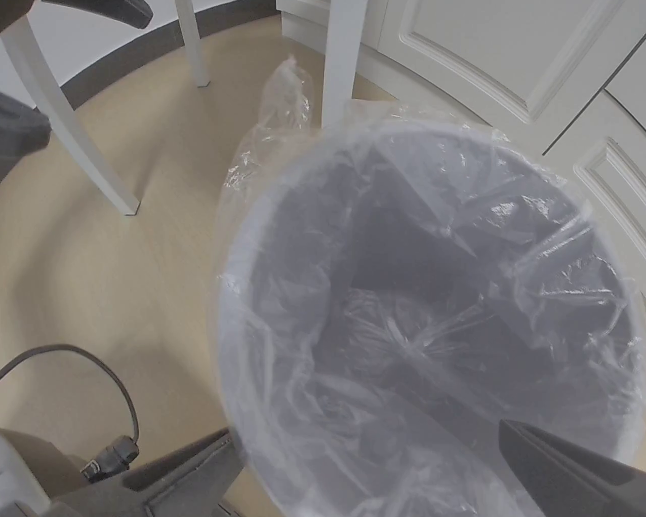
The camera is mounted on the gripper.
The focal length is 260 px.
Input: Camera distance of point 476,153? A rough figure will do.
Output: about 132 mm
Input: i need the depth for point 188,226
A rough figure will do.
Output: about 394 mm
Input: Point 274,201 nearer to the lens than point 579,142? (yes/no)
Output: yes
Input: Depth comparison between point 268,479 and point 167,395: which is farther?
Output: point 167,395
Input: dist point 579,142 to point 268,479? A rough figure will do.
Output: about 522 mm
Input: From this vantage point, how far off is point 216,116? A rough figure will do.
Output: about 509 mm
